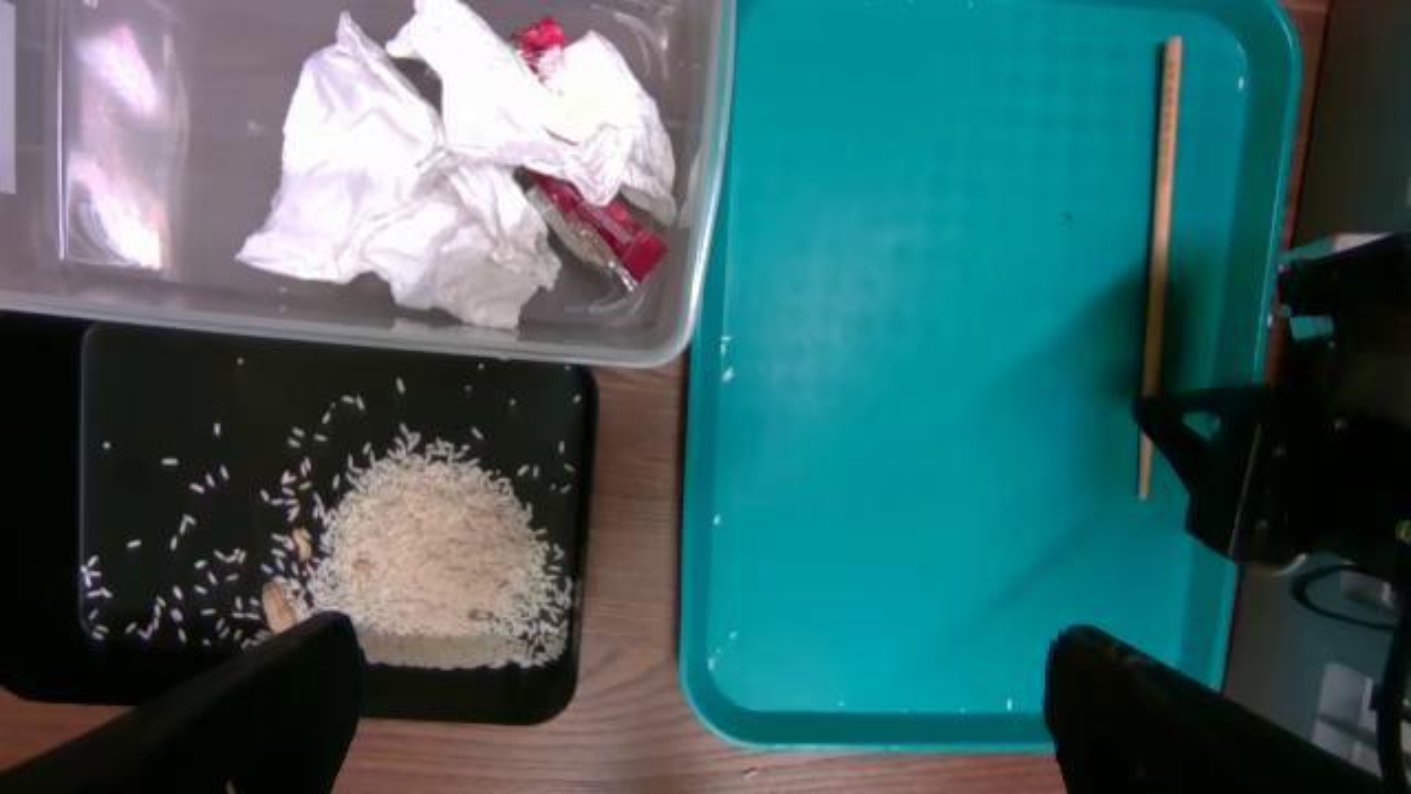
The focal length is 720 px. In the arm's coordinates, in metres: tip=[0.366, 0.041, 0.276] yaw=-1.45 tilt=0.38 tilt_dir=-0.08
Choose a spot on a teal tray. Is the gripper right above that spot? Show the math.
Teal tray: at (922, 528)
Going straight down, the gripper lands at: (664, 416)
Error right in the picture ~ 0.141 m
Error up in the picture ~ -0.061 m
Picture right, in the arm's axes = (cos(yaw), sin(yaw)) = (cos(-1.45), sin(-1.45)) = (0.121, -0.993)
Picture up, in the arm's axes = (-sin(yaw), cos(yaw)) = (0.993, 0.121)
Move = error right * picture right + error up * picture up = 0.141 * (0.121, -0.993) + (-0.061) * (0.993, 0.121) = (-0.044, -0.147) m
Goal = tip + move = (0.366, 0.041) + (-0.044, -0.147) = (0.322, -0.106) m
Length of the move = sqrt((-0.044)**2 + (-0.147)**2) = 0.153 m
Lined up (within 0.02 m)? 0.153 >= 0.02, so no
